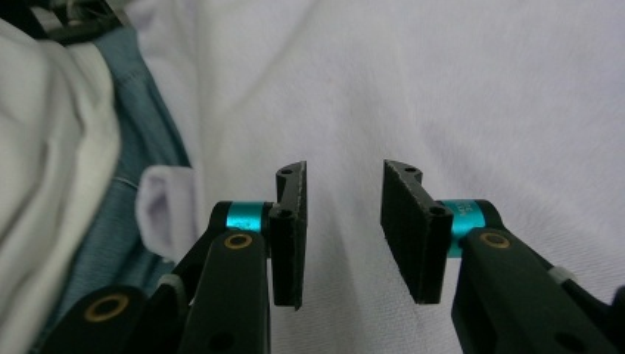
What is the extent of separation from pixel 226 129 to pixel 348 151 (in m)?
0.06

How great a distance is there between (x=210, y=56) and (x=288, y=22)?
5.2 centimetres

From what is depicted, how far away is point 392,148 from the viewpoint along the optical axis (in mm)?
153

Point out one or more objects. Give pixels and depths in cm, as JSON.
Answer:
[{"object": "cloth", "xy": [442, 95], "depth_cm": 16.7}]

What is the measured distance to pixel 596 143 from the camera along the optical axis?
0.15 m

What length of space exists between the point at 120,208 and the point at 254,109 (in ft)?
0.47

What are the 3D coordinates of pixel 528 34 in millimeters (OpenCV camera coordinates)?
(126, -83, 185)

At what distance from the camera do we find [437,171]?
147 mm

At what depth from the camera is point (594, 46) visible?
0.588 ft

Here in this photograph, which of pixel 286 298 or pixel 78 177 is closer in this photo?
pixel 286 298

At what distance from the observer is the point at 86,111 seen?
24.9 cm

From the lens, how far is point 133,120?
29.5 centimetres

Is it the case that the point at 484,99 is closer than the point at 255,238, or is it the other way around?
the point at 255,238

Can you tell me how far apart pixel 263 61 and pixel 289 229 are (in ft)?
0.44

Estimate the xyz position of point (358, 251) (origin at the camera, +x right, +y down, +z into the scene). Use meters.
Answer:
(0.019, 0.031, 0.131)

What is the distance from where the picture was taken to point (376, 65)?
0.18 m

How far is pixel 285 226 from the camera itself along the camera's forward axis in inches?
2.91

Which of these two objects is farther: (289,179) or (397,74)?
(397,74)
